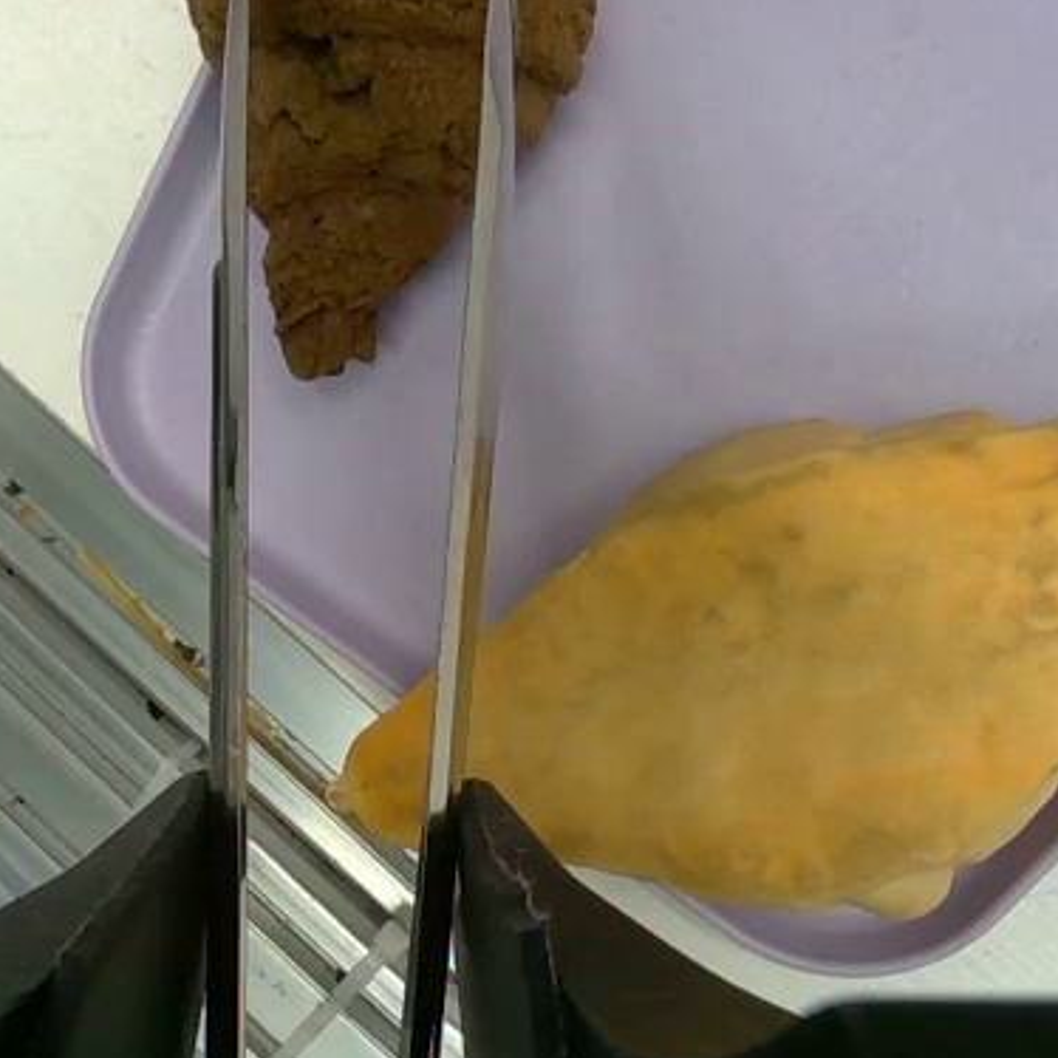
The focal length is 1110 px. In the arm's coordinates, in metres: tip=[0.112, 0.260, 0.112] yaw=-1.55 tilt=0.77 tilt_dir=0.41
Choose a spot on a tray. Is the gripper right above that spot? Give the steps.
Tray: at (869, 207)
Spot straight below the gripper: (457, 722)
Offset right in the image ≈ 0.064 m
Offset up in the image ≈ 0.092 m
Image right, in the arm's axes = (cos(yaw), sin(yaw)) = (cos(-1.55), sin(-1.55)) = (0.021, -1.000)
Image up, in the arm's axes = (-sin(yaw), cos(yaw)) = (1.000, 0.021)
Move = offset right * image right + offset up * image up = 0.064 * (0.021, -1.000) + 0.092 * (1.000, 0.021) = (0.093, -0.062) m
New position = tip + move = (0.112, 0.260) + (0.093, -0.062) = (0.205, 0.198) m
Length of the move = sqrt(0.093^2 + (-0.062)^2) = 0.112 m
Lined up (within 0.02 m)? 0.112 >= 0.02, so no
